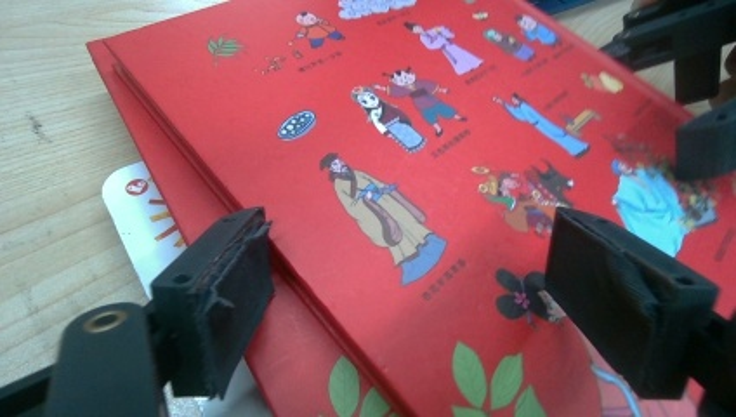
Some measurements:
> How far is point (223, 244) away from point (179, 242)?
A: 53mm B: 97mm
A
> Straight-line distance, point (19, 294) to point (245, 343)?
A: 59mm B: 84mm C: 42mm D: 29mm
B
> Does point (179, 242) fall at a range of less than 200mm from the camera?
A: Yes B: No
A
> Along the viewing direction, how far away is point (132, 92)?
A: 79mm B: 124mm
B
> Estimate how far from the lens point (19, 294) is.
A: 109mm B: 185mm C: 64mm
A
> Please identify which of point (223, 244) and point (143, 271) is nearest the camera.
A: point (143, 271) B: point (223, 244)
B
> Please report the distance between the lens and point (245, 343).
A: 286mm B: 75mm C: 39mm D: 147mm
B
